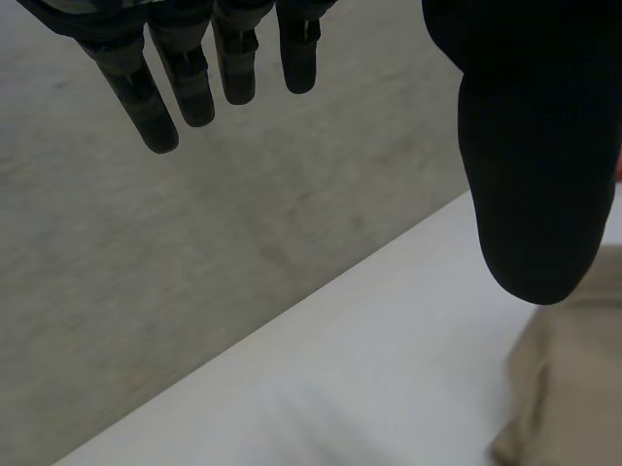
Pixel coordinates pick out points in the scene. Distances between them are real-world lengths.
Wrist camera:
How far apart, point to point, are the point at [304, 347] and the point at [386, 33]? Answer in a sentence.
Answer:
The distance of the point at [304, 347] from the point at [386, 33] is about 64.8 centimeters.
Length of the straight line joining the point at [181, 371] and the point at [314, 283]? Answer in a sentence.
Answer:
A straight line from the point at [181, 371] to the point at [314, 283] would be 27.6 centimeters long.
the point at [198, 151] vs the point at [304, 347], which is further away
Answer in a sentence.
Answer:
From the camera's viewpoint, the farther of the point at [198, 151] and the point at [304, 347] is the point at [198, 151].
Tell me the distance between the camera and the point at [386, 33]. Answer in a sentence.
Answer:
In this image, the depth of the point at [386, 33] is roughly 78.1 centimeters.
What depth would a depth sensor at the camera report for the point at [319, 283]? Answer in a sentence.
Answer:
From the lens, the point at [319, 283] is about 72.9 centimeters away.
